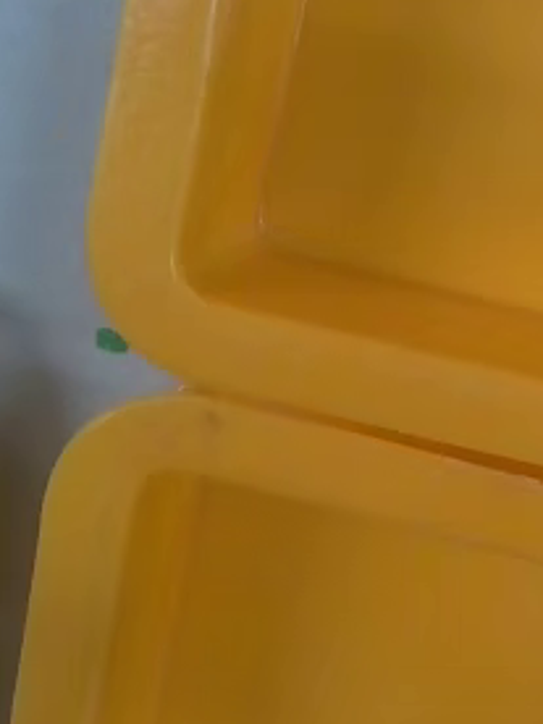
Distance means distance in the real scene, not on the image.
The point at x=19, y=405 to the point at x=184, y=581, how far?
They're about 6 centimetres apart.
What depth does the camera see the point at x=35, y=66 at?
Approximately 25 centimetres.
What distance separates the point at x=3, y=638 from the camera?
Maybe 28 centimetres.
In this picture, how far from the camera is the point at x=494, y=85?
The point at x=494, y=85 sits about 23 centimetres away.
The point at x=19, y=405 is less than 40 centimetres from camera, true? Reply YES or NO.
YES
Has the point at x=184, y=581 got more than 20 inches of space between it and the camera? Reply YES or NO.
NO
